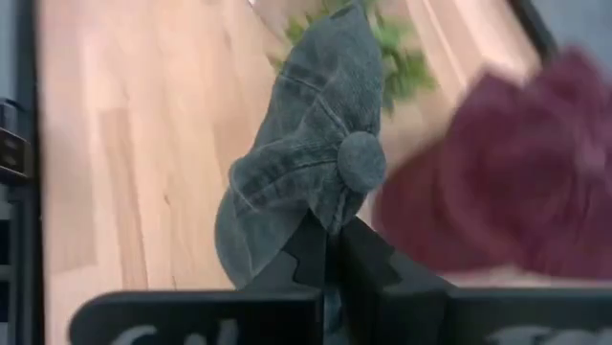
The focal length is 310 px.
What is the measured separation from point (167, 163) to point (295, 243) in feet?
1.097

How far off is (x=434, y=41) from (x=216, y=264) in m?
0.448

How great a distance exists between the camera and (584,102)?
256 millimetres

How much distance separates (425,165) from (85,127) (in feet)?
1.284

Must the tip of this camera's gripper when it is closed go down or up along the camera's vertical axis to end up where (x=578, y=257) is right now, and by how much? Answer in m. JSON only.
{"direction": "down", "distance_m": 0.042}

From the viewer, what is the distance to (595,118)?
25.4cm

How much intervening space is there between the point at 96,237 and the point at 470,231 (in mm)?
376

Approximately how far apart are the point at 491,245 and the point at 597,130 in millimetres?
125

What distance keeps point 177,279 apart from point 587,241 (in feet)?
1.178

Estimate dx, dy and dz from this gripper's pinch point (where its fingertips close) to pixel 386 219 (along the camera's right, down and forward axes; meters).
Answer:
(0.082, 0.035, 0.246)

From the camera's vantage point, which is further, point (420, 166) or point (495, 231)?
point (420, 166)

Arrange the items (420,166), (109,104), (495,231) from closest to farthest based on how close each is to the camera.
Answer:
(495,231) < (420,166) < (109,104)

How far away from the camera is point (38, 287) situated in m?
0.311

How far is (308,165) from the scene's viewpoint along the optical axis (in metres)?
0.097

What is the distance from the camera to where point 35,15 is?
0.415 m

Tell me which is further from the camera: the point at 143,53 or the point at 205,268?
the point at 143,53

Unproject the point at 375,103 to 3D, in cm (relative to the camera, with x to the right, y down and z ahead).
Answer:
(2.2, -2.2, 9.9)

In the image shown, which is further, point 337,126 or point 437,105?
point 437,105

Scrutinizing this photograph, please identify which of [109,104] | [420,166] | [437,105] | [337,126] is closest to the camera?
[337,126]

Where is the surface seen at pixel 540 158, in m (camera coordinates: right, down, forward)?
(0.178, -0.011, 0.234)

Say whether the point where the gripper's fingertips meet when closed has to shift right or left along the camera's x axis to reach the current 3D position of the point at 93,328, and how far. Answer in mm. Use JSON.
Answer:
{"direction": "left", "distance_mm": 35}

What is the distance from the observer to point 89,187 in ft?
1.143

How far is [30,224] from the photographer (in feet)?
1.049

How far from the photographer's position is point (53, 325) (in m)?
0.303

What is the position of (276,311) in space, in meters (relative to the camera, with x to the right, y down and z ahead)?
(-0.003, 0.016, 0.035)

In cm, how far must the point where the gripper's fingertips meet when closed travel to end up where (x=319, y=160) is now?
2.7

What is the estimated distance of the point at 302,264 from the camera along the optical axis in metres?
0.066
